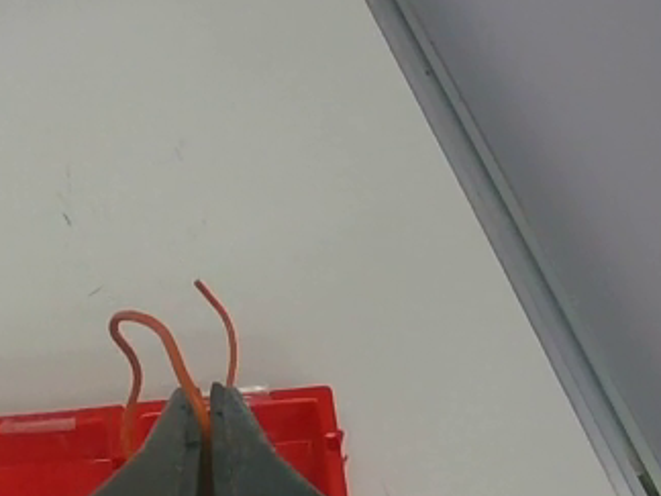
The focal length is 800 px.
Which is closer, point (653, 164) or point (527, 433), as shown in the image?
point (653, 164)

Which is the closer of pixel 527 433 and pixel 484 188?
pixel 527 433

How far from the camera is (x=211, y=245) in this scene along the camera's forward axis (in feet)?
1.935

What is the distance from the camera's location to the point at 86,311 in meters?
0.557

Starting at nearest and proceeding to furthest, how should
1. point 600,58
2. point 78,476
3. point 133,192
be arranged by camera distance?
point 78,476 → point 600,58 → point 133,192

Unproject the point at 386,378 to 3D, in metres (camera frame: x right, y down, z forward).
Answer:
(0.037, 0.089, 0.547)

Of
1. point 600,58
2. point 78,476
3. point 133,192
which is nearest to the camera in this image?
point 78,476

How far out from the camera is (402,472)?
1.689 ft

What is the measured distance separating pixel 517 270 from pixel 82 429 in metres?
0.330

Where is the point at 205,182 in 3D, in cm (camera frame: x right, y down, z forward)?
(-9.8, -5.0, 61.8)

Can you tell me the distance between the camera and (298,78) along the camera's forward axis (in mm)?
674

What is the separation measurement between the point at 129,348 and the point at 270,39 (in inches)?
11.91

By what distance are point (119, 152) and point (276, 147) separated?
12.5cm

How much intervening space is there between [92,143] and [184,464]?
1.866ft

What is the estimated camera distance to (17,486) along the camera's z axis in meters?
0.478

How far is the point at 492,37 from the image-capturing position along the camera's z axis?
0.635m

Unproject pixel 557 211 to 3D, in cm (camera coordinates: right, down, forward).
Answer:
(16.1, -2.5, 60.6)

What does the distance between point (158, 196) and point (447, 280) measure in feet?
0.741

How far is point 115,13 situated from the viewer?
0.702m

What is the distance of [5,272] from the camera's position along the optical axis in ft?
1.864

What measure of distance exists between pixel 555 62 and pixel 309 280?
22.0cm

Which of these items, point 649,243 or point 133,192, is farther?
point 133,192

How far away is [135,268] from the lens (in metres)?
0.577
